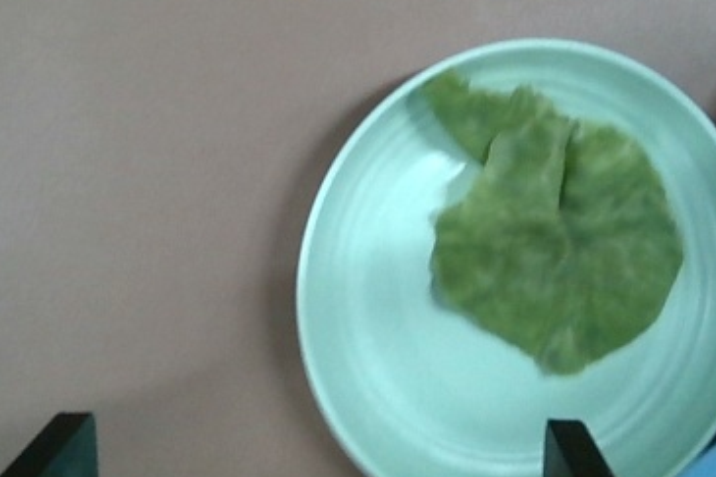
Is 7 inches forward too far, in the sense that the gripper's fingertips would go past the pale mint-green plate at (438, 409)?
Answer:
yep
The pale mint-green plate at (438, 409) stays where it is. Does the wrinkly green lettuce leaf need to move up or down in the image to get there?
Answer:
down
To end up at the pale mint-green plate at (438, 409), should the wrinkly green lettuce leaf be nudged left or right?
Answer:
left
